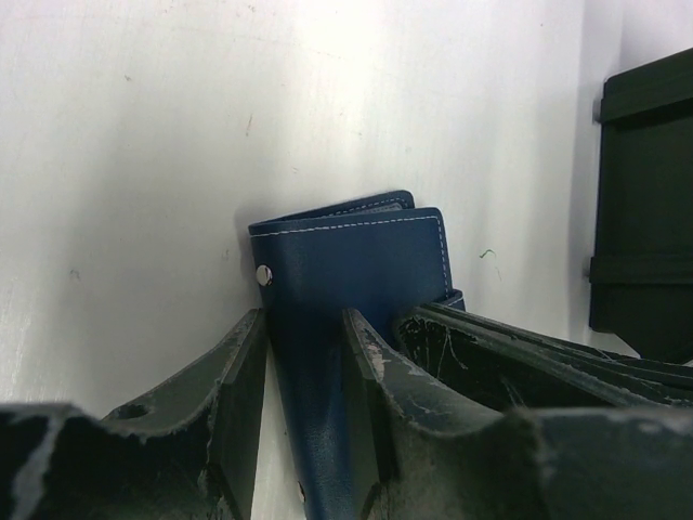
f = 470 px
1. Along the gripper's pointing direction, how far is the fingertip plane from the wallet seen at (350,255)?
0.02 meters
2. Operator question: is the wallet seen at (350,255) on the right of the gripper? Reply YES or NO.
YES
